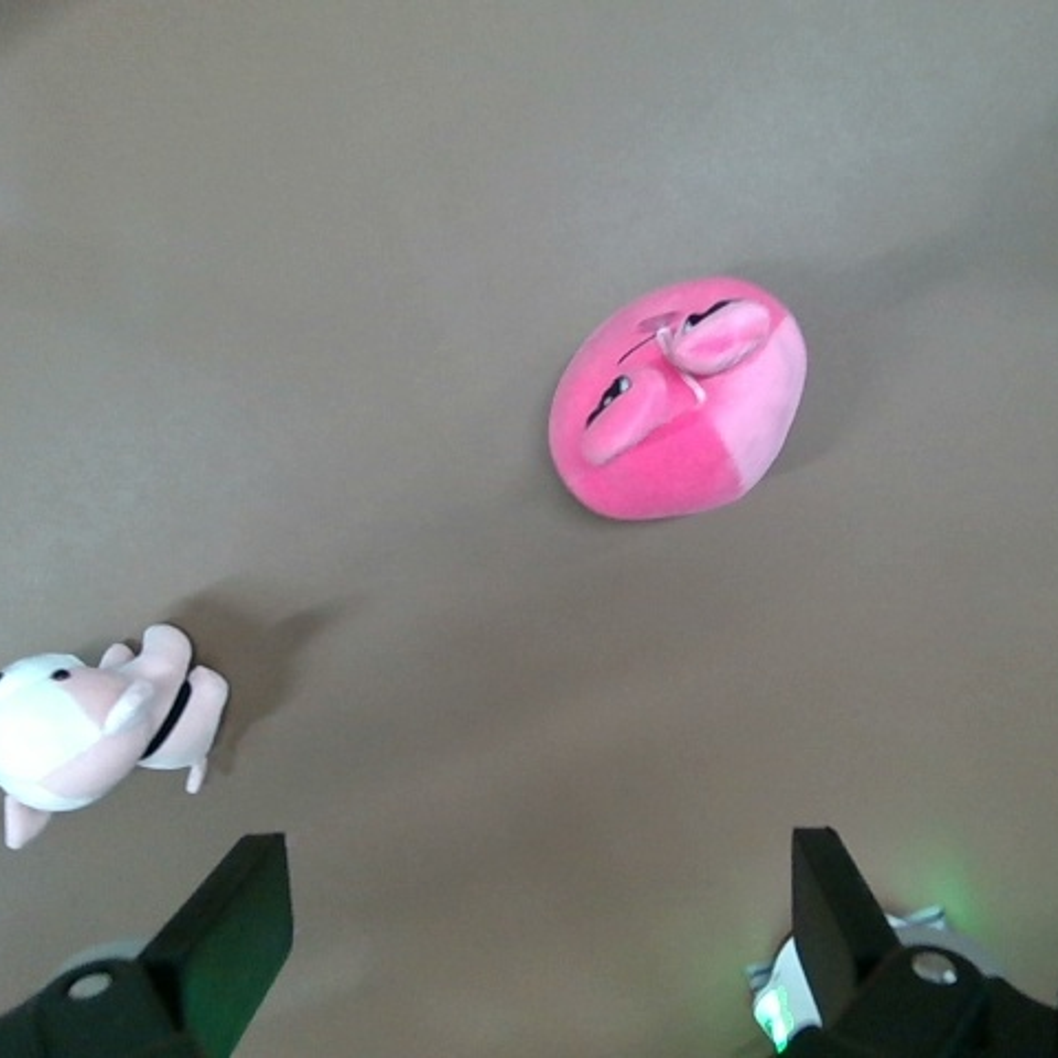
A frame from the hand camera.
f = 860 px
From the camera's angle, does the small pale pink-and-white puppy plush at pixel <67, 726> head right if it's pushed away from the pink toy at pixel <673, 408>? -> no
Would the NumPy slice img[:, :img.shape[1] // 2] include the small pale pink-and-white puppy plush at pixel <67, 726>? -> yes
